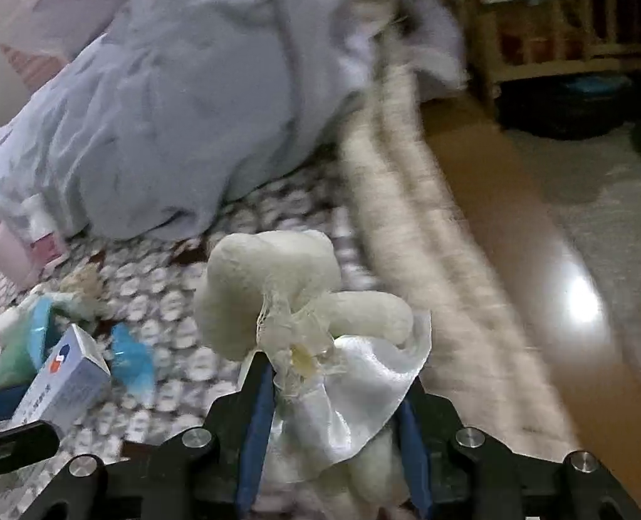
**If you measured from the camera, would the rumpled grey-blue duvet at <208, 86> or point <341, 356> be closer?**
point <341, 356>

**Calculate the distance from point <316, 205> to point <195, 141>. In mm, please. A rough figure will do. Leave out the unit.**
111

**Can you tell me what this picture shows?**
A black and blue gripper holds a cream plush toy over a patterned bed with a rumpled grey-blue cover, a fluffy cream blanket along the edge and a few small items on the left.

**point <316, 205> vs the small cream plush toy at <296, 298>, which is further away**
point <316, 205>

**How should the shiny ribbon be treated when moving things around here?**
Gently, without pulling or snagging it

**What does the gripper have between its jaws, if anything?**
A cream plush toy with a satin ribbon

